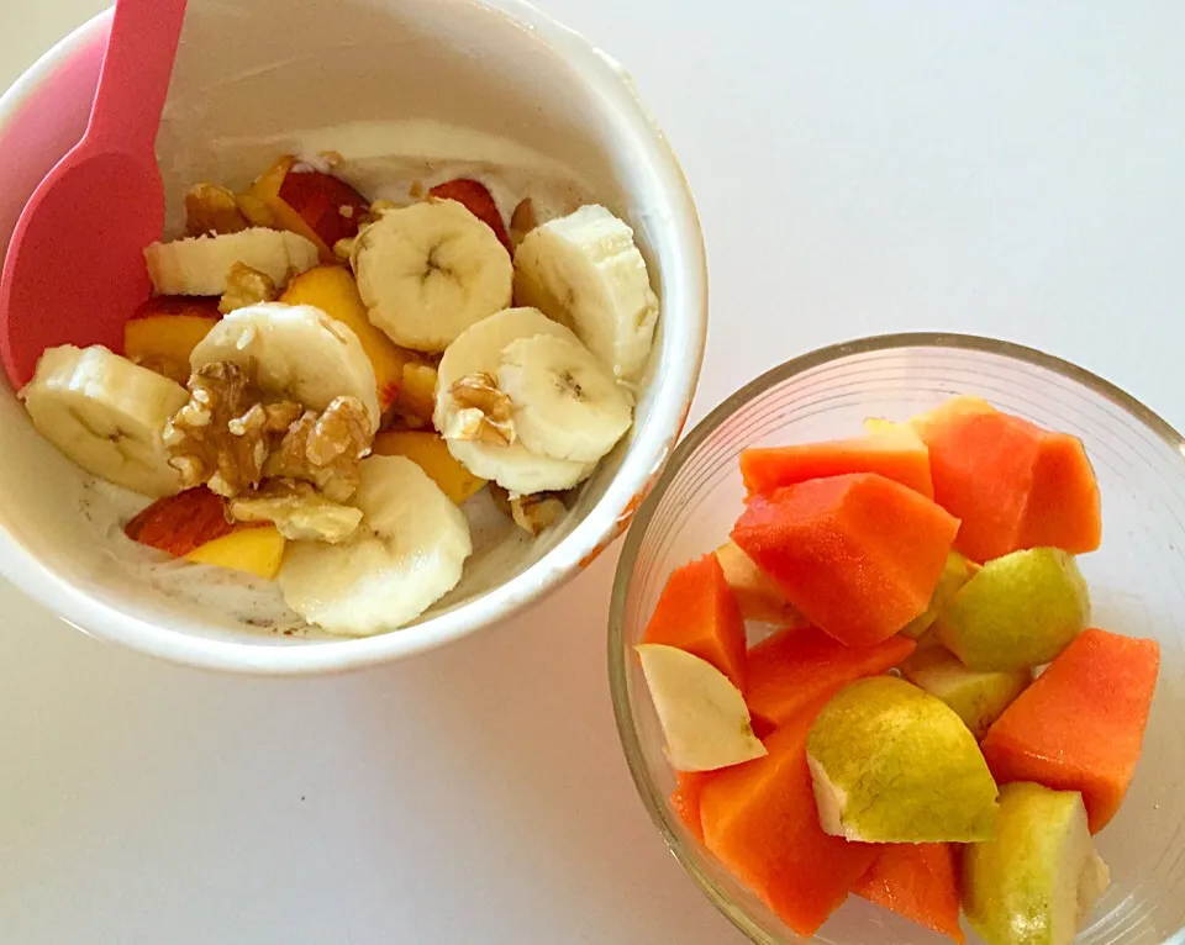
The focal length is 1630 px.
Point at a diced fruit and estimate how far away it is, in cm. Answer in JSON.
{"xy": [781, 832], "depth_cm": 26.1}
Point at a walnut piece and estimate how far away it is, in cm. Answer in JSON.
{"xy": [214, 434], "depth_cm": 26.9}
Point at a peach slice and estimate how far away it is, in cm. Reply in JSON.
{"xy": [354, 316], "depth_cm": 28.5}
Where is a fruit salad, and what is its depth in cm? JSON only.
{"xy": [357, 385], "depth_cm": 27.0}
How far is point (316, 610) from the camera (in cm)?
26.8
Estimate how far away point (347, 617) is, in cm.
26.4
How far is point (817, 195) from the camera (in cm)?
31.4
